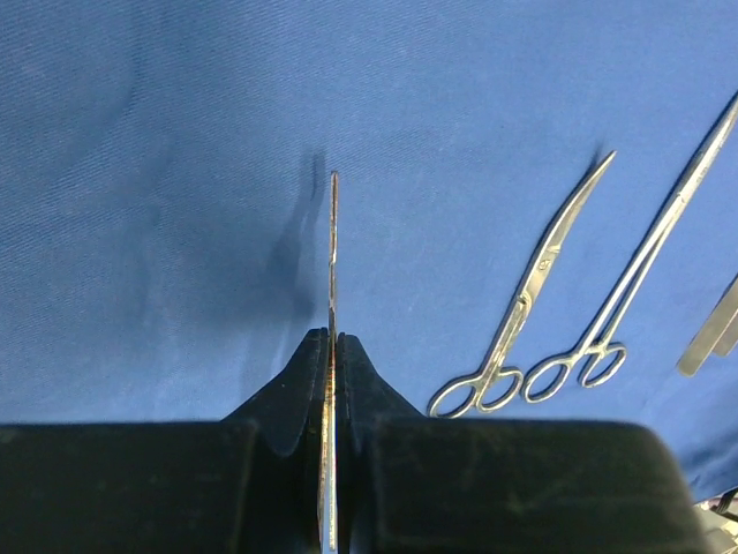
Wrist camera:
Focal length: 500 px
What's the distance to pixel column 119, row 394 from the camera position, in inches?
Approximately 5.7 inches.

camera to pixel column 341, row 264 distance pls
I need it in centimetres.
Close to 15.4 centimetres.

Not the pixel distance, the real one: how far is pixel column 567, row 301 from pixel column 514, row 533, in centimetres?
My estimate is 20.8 centimetres.

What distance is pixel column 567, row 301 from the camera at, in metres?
That's 0.223 metres.

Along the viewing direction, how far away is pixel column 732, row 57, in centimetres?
I'd say 17.5 centimetres.

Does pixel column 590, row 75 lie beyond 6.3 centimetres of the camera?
yes

